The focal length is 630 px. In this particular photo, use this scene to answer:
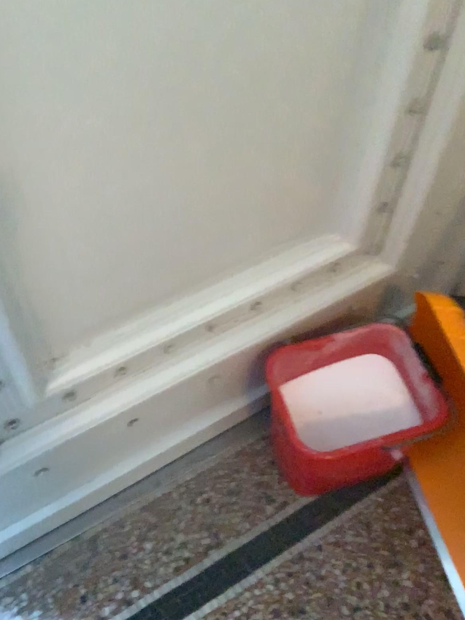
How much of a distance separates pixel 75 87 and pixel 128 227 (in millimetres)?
222

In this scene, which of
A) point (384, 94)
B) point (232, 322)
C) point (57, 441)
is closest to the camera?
point (384, 94)

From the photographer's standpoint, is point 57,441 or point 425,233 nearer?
point 57,441

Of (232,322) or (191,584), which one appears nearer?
(232,322)

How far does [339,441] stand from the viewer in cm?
115

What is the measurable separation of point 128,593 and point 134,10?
101cm

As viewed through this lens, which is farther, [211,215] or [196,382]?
[196,382]

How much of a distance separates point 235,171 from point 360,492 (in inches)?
30.5

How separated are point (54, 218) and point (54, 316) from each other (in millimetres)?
179

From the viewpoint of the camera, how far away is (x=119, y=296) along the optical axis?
0.91 meters

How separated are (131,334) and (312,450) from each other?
1.28 ft

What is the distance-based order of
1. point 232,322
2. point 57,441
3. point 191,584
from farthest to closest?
point 191,584, point 232,322, point 57,441

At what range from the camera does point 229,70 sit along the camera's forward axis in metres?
0.71

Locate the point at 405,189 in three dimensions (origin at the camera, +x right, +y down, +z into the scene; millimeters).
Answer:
(301, -211, 1089)

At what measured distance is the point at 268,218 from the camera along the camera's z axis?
0.97 metres

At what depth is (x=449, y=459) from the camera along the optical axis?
1.27 metres

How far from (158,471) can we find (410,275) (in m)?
0.69

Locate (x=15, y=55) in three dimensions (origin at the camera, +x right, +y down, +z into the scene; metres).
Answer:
(-0.20, -0.23, 0.57)

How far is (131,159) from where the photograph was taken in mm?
728

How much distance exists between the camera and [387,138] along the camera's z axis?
955 millimetres

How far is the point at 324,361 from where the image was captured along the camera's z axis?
125 cm

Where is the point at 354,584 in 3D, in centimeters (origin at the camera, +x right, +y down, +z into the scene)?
(23, 52, 121)

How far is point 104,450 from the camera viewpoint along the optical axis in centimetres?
118
